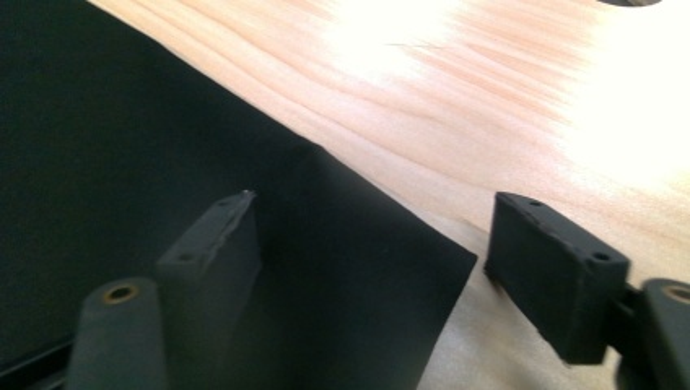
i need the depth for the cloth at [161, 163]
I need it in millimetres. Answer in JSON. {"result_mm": 128}
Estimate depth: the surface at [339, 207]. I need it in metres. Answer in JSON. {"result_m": 0.105}
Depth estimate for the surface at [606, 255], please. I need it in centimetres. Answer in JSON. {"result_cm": 6.4}
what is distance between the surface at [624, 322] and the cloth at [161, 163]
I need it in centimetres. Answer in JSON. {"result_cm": 13.7}
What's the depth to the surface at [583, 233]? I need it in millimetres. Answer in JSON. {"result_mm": 71}
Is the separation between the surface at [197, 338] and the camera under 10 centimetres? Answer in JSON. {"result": true}
